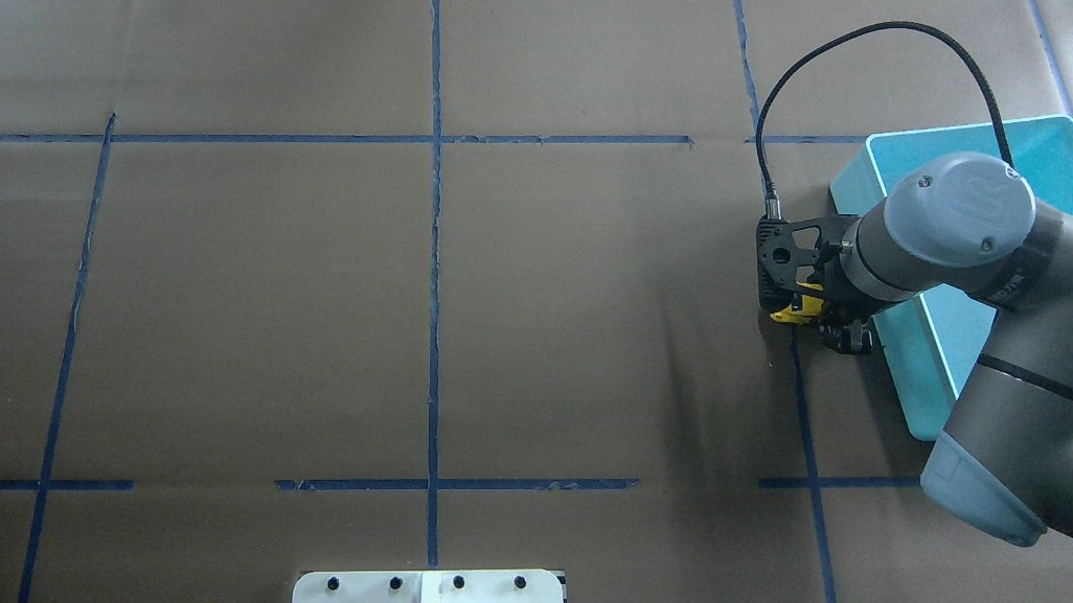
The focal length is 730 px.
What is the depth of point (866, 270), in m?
0.567
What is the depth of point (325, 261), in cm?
84.7
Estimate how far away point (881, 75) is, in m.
0.936
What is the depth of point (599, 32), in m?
0.955
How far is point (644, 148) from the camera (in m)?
0.896
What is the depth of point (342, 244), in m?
0.852
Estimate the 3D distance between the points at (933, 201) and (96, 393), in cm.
78.7
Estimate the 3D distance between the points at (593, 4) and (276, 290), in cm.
55.3
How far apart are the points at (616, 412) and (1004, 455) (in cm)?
35.9
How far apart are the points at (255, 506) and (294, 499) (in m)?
0.039
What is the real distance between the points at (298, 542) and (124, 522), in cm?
17.7
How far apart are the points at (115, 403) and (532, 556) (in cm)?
46.7
